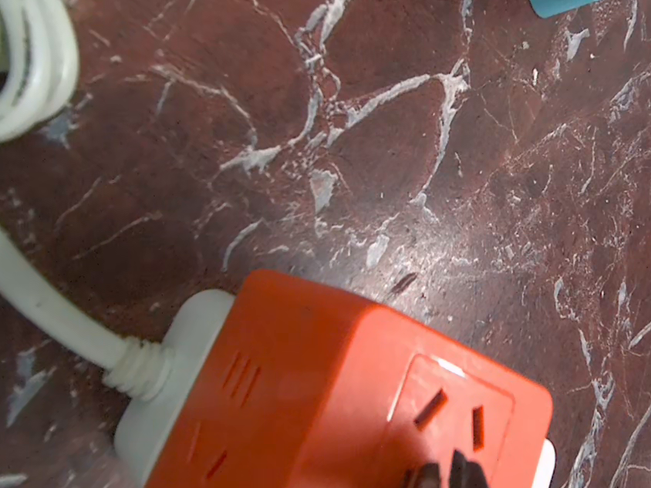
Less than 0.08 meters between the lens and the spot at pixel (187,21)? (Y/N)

N

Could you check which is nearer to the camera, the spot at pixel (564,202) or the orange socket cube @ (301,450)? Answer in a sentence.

Comparing the spot at pixel (564,202) and the orange socket cube @ (301,450), the smaller distance from the camera belongs to the orange socket cube @ (301,450).

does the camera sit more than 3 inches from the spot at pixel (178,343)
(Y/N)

Y

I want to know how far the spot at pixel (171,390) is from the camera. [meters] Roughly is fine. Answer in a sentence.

From the viewpoint of this photo, the spot at pixel (171,390) is 0.15 meters away.

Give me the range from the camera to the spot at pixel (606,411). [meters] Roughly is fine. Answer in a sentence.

The spot at pixel (606,411) appears at a camera distance of 0.28 meters.

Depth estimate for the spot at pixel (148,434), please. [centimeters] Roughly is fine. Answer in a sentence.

The spot at pixel (148,434) lies at roughly 15 centimeters from the camera.

